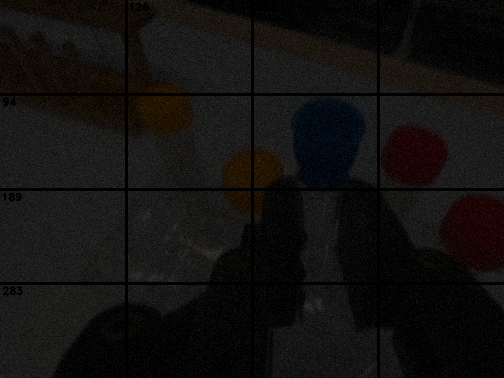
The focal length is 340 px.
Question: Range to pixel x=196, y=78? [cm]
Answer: roughly 36.9 centimetres

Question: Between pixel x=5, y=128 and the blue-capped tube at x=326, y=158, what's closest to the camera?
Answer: the blue-capped tube at x=326, y=158

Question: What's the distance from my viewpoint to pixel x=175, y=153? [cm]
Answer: roughly 15.5 centimetres

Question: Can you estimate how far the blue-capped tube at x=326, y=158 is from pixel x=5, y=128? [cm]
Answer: roughly 34.8 centimetres

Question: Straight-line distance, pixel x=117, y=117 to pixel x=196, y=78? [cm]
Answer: roughly 10.2 centimetres

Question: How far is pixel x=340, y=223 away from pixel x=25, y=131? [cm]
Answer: roughly 32.4 centimetres

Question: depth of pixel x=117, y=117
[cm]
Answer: roughly 30.5 centimetres

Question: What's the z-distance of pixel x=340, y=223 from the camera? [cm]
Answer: roughly 9.1 centimetres

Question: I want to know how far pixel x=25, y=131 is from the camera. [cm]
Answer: roughly 32.0 centimetres

